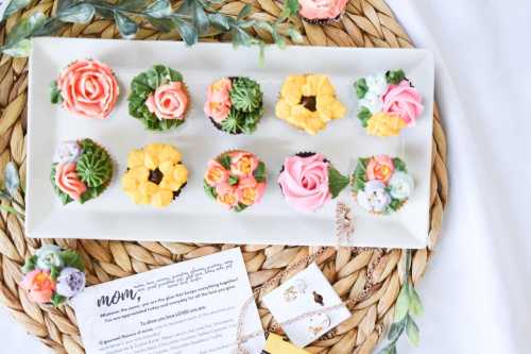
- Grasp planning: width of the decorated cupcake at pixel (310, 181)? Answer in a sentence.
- To grasp the decorated cupcake at pixel (310, 181), the gripper must open about 5.1 cm.
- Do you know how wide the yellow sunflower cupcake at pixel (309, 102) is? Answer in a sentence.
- In reality, the yellow sunflower cupcake at pixel (309, 102) is 5.0 cm wide.
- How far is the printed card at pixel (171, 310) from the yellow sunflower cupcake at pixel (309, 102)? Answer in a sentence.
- The direct distance between the printed card at pixel (171, 310) and the yellow sunflower cupcake at pixel (309, 102) works out to 19.6 cm.
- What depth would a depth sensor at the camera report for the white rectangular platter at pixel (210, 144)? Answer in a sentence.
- The camera sees the white rectangular platter at pixel (210, 144) at a depth of 79.9 cm.
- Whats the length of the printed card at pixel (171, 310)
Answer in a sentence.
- At its longest, the printed card at pixel (171, 310) measures roughly 13.7 cm.
